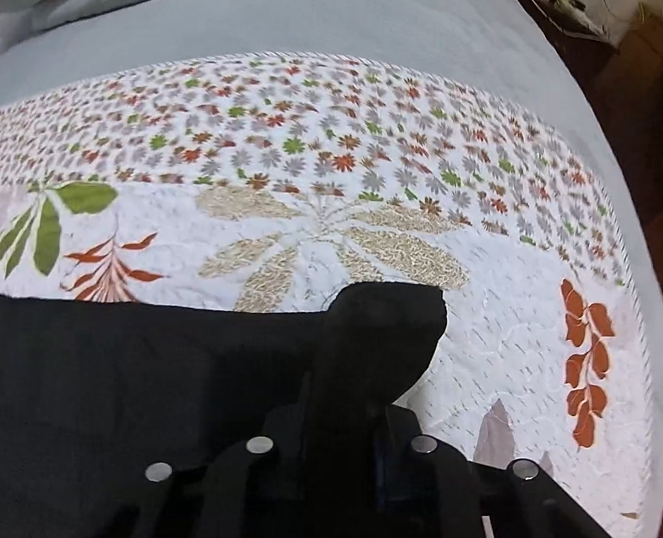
Where in the image do you see a white leaf-printed quilt, and how far from the camera (in mm)? If something is missing from the image, reply 'skip'.
Answer: (340,229), 168 mm
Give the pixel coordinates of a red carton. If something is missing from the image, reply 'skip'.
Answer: skip
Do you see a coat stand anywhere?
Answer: No
